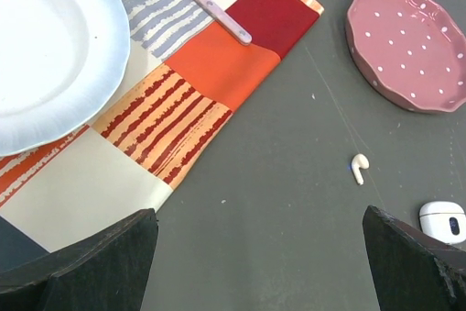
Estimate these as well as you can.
**Question:** Which way should the earbud located at (360,161) be pushed to move it toward the nearest side edge of the photo, left or right?
**Answer:** right

**Question:** With the picture turned half a revolution, where would the earbud located at (360,161) lie relative to the gripper, right or left?
**Answer:** left

